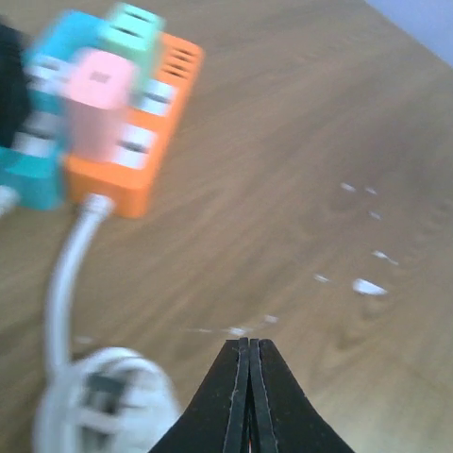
**Tell me how long the pink charger located at x=101, y=77 is, end to end. I need it in cm.**
5.7 cm.

**How wide do my fingers need to spread to hold the pink charger located at x=101, y=77? I need it in cm.**
3.4 cm.

**At what distance from the camera does the orange strip located at x=126, y=184 appear? I need it in cm.**
20.8 cm.

